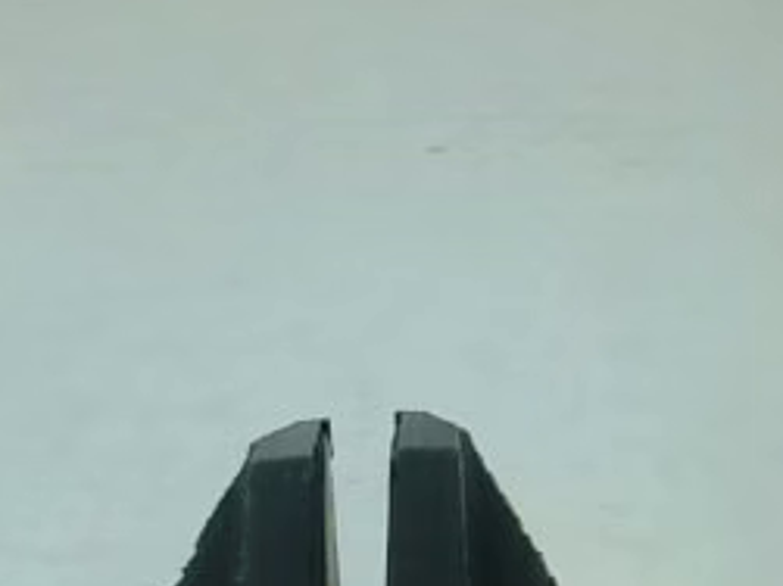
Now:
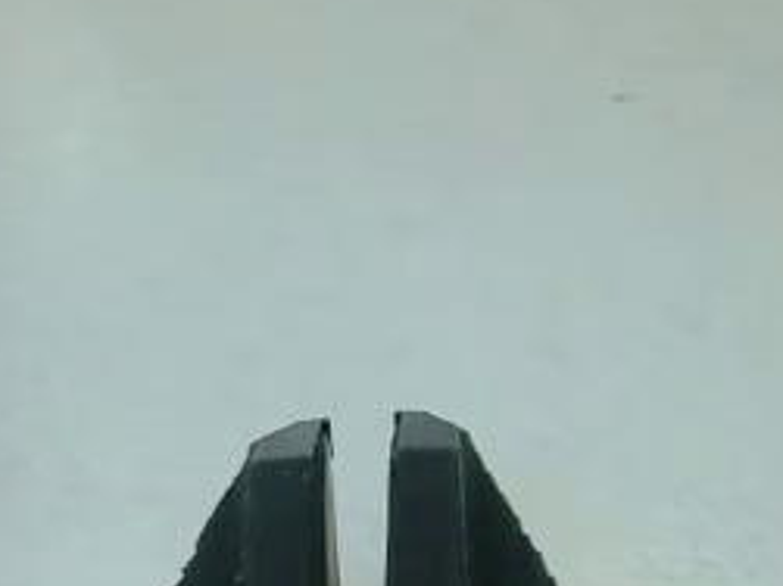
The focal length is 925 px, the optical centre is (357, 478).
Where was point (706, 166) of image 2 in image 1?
[508, 216]
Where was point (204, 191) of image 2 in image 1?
[43, 243]
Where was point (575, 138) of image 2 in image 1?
[394, 188]
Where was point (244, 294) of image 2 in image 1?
[80, 347]
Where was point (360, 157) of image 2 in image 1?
[194, 207]
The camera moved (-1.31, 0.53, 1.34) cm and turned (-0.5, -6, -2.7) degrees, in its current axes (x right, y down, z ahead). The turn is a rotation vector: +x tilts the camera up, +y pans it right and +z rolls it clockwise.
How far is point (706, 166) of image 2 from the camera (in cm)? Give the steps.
In image 1: (508, 216)
Lens distortion: small
Corrected for the turn = (508, 216) rotated by (0.5, 6, 2.7) degrees = (623, 211)
Parallax in x = 623 − 706 = -83 px
Pixels from centre = 623 − 357 = 266 px
Depth = (focal length × move right − pixels from centre × move ahead) / parallax = (925 × (-1.31) − 266 × 1.34) / (-83) = (-1211.75 − 356.44) / (-83) = -1568.19 / (-83) = 18.9 cm
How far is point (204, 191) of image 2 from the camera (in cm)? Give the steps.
In image 1: (43, 243)
Lens distortion: small
Corrected for the turn = (43, 243) rotated by (0.5, 6, 2.7) degrees = (158, 229)
Parallax in x = 158 − 204 = -46 px
Pixels from centre = 158 − 357 = -199 px
Depth = (focal length × move right − pixels from centre × move ahead) / parallax = (925 × (-1.31) − (-199) × 1.34) / (-46) = (-1211.75 − (-266.66)) / (-46) = -945.09 / (-46) = 20.5 cm
